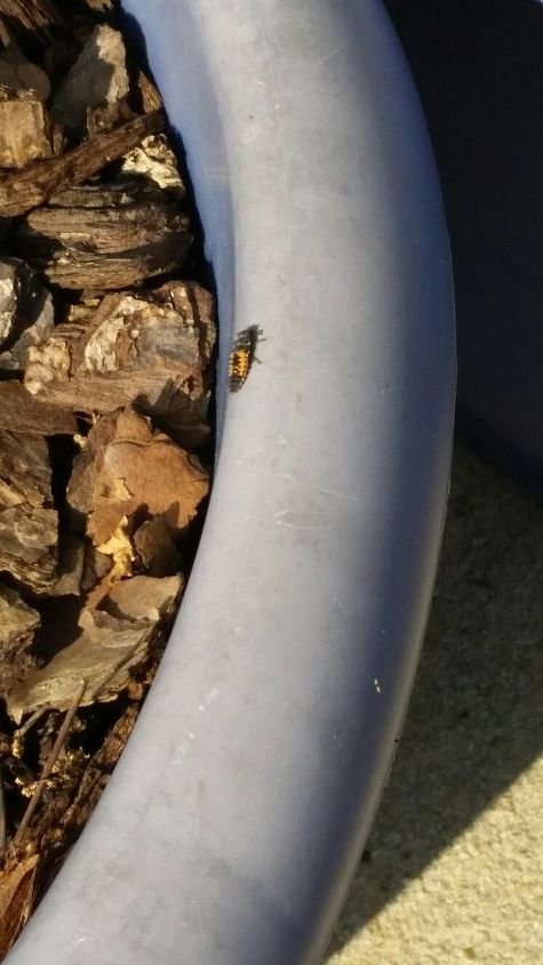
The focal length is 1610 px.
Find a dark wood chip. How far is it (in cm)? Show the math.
Pixel: (135, 360)
Edge pixels: (25, 374), (210, 348)
Span in the image = sqrt((210 - 25)^2 + (374 - 348)^2) = 187 px
True span ≈ 3.1 cm
Depth = focal length * true span / span in the image = 1610 * 3.1 / 187 = 26.7 cm
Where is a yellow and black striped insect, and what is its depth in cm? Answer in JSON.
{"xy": [242, 356], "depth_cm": 23.3}
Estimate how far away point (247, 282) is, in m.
0.233
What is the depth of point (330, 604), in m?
0.214
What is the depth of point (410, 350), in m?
0.225
